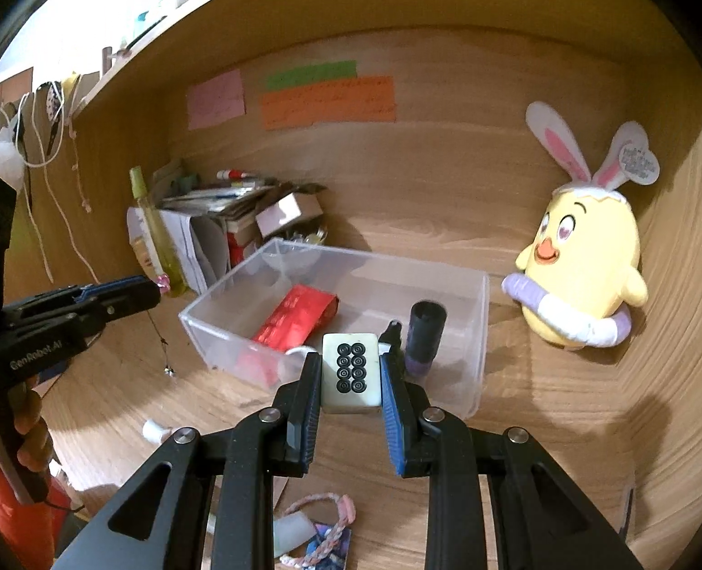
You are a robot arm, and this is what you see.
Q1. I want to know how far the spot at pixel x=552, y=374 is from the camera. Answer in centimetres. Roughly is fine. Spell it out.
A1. twenty-three centimetres

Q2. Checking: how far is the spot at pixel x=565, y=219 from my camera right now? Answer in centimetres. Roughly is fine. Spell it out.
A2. twenty-one centimetres

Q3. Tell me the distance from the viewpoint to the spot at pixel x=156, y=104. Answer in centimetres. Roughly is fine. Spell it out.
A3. thirty-eight centimetres

